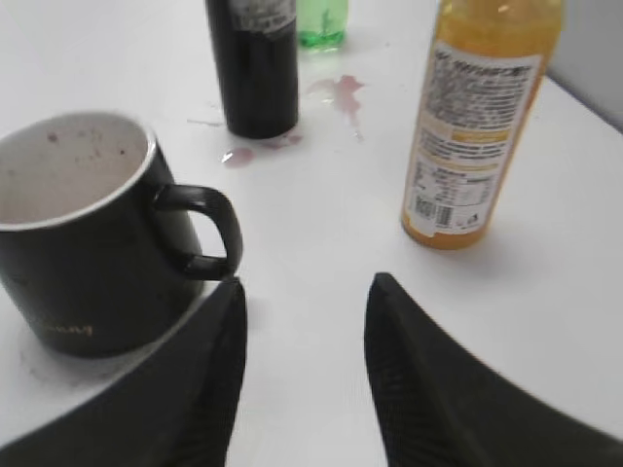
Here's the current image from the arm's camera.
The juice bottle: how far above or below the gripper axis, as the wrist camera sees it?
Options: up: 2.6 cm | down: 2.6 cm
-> up: 2.6 cm
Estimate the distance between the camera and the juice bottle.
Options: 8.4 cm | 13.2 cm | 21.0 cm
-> 21.0 cm
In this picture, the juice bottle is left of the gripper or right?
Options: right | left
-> right
